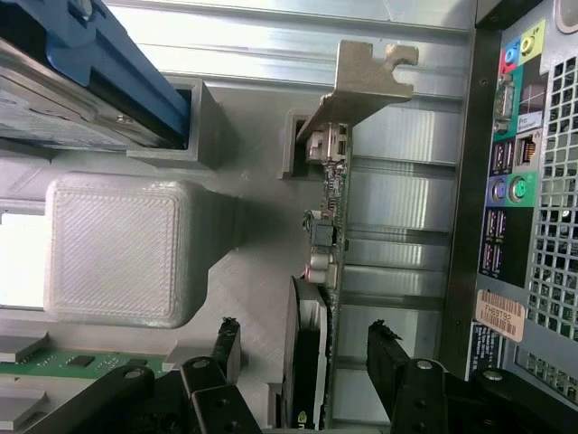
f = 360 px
line length pixel (553, 391) to pixel (89, 195) (centimeters):
19.2
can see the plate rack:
No.
lens-to-gpu distance (centimeters):
13.5
pixel (417, 395) camera depth (centimeters):
8.4
